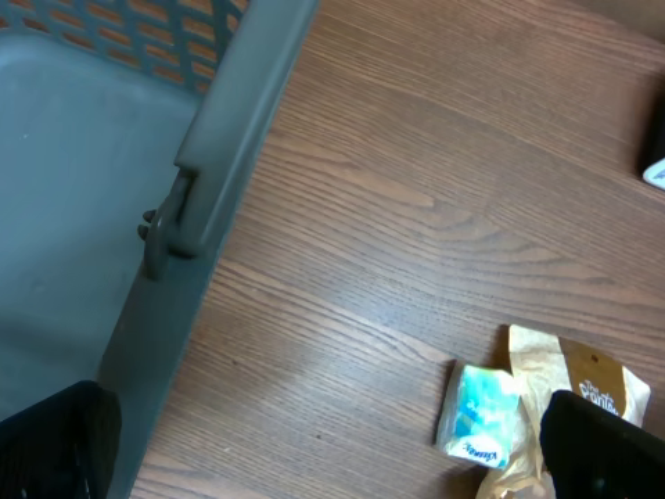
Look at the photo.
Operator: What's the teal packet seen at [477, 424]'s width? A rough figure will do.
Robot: 6 centimetres.
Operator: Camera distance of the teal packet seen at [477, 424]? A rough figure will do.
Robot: 35 centimetres.
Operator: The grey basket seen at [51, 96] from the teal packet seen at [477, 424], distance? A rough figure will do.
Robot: 42 centimetres.
